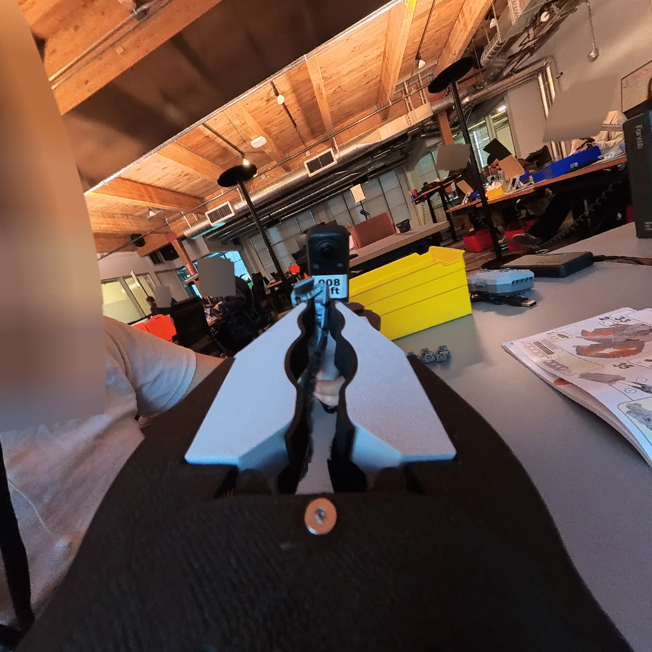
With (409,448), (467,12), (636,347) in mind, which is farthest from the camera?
(467,12)

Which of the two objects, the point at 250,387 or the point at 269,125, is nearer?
the point at 250,387

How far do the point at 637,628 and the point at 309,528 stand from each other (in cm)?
16.0

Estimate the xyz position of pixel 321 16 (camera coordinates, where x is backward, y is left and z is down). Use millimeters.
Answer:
(-2401, 40, -2714)

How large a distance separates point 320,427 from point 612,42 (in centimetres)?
726.1

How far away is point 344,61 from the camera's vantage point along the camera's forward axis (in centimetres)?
410.7

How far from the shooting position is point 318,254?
0.288 meters

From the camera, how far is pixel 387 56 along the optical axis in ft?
14.095

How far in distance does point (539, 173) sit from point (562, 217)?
0.611 m

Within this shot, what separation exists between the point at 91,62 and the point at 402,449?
12.524 feet

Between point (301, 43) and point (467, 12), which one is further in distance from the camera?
point (467, 12)

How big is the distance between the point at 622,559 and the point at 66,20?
4070mm

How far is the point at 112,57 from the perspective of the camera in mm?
2326

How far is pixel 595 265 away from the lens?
0.425 m

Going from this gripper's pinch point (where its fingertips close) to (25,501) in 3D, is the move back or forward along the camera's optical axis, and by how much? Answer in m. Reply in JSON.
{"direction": "forward", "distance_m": 0.078}

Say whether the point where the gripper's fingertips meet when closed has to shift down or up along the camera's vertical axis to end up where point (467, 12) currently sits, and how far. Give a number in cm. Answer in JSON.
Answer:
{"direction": "up", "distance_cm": 466.1}

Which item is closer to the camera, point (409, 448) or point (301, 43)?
point (409, 448)

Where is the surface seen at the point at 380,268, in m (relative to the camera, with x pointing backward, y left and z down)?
(-0.620, -0.124, -0.131)

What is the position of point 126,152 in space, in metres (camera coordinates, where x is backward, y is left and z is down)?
(-3.066, 2.240, -1.947)

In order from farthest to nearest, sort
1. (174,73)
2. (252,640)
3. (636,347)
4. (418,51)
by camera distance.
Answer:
1. (418,51)
2. (174,73)
3. (636,347)
4. (252,640)

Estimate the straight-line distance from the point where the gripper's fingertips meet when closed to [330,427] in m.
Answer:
0.206

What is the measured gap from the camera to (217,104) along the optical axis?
290.9cm

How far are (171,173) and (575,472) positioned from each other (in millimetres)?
6190

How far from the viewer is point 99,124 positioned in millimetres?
2755

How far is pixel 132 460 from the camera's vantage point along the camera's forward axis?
0.063 metres

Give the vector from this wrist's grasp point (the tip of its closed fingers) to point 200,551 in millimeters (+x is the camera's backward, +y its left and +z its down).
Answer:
(107, 19, 51)

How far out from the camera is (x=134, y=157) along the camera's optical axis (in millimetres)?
3140
